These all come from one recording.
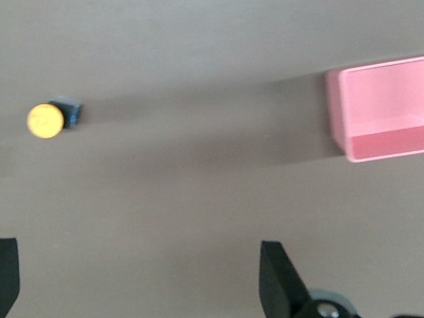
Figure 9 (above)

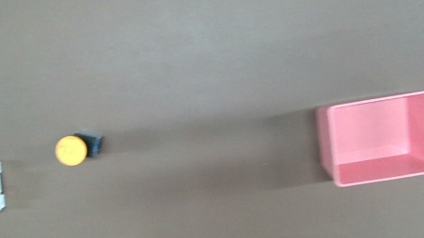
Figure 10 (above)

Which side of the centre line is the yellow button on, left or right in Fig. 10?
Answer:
Left.
